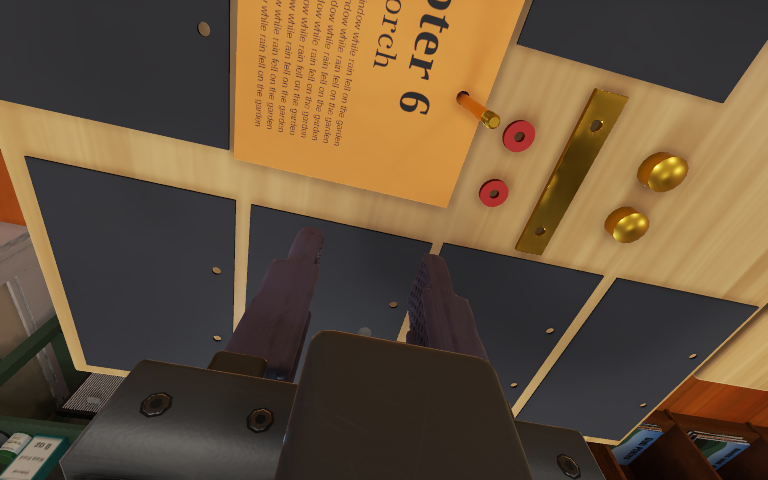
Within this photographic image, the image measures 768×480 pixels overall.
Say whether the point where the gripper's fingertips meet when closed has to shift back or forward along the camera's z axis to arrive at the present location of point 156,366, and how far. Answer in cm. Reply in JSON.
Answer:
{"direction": "back", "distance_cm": 9.3}

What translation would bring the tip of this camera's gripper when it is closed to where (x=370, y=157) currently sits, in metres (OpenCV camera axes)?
(-0.001, -0.064, 0.053)

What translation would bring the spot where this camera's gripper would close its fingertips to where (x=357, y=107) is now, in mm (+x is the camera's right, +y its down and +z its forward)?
(-8, -89, 39)

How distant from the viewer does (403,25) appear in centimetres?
17.6

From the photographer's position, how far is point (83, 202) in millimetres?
247

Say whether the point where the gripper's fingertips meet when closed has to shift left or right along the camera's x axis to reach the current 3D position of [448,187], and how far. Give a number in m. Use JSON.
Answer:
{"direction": "right", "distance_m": 0.049}

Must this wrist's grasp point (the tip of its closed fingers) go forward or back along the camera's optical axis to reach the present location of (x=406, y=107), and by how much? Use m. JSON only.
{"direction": "forward", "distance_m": 0.038}

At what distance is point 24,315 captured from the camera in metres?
1.256

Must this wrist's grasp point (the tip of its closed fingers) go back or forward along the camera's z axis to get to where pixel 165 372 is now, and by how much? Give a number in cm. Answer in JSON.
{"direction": "back", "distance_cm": 9.3}

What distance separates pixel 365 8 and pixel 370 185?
95 millimetres

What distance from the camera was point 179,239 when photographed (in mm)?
263

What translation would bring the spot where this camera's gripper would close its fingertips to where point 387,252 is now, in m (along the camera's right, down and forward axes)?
(0.010, -0.002, 0.112)

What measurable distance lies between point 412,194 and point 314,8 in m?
0.115

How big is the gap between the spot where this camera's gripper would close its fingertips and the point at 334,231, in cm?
10.8

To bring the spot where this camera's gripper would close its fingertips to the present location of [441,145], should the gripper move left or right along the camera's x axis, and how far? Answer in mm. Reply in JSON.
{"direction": "right", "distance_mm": 42}

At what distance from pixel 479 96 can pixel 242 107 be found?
0.136 m

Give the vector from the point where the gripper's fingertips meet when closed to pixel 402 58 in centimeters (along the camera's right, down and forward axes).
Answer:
(1.7, -11.0, 2.6)

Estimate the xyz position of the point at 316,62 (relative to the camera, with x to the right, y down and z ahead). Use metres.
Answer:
(-0.037, -0.096, 0.184)

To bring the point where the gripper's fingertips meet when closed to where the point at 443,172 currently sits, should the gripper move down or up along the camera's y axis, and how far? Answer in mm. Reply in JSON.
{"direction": "up", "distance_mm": 55}

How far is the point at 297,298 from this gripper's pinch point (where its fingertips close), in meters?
0.056
